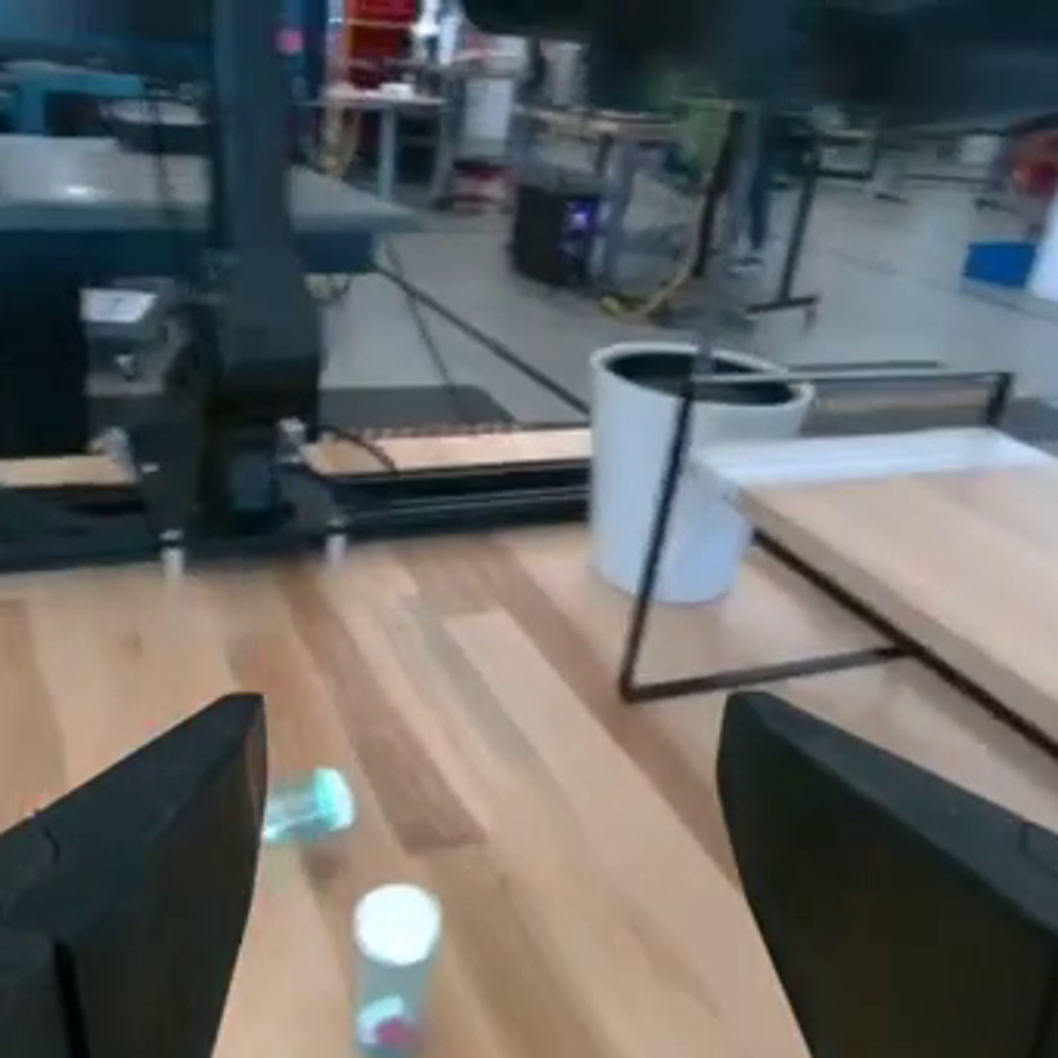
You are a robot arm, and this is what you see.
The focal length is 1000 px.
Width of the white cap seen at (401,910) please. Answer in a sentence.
The width across the white cap seen at (401,910) works out to 2.7 cm.
